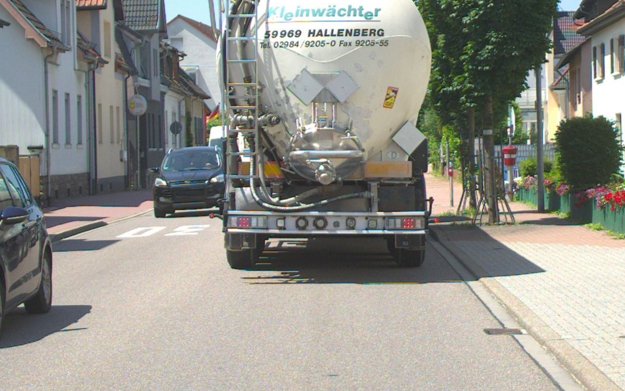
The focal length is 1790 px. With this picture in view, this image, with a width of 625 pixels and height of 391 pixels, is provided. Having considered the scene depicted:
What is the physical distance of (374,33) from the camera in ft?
65.4

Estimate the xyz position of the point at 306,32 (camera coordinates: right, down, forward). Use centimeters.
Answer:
(-6, -181, 1994)

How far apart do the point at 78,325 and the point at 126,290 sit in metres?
3.79

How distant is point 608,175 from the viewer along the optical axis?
32370 mm

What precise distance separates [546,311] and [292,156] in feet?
16.0

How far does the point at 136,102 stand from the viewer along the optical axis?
220 feet

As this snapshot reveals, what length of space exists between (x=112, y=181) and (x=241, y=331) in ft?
147

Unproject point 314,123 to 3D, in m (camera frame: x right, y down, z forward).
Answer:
(0.03, -0.80, 19.92)

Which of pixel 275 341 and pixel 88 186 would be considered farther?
pixel 88 186

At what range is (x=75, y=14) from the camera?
53.5m

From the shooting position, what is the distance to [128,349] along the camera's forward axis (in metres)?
13.9

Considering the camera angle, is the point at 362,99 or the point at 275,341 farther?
the point at 362,99

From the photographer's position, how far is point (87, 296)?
761 inches

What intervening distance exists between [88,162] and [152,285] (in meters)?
35.4

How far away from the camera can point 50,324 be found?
53.5 ft

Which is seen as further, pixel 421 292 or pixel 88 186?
pixel 88 186

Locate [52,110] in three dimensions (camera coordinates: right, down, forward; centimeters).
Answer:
(-734, -238, 5075)

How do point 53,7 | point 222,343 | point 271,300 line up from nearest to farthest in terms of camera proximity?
point 222,343 → point 271,300 → point 53,7

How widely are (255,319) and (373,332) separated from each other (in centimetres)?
153

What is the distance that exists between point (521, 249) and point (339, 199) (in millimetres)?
5889

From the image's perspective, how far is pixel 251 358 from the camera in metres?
13.3

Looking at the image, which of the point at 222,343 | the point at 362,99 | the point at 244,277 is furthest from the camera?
the point at 244,277

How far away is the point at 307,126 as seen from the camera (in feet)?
65.8
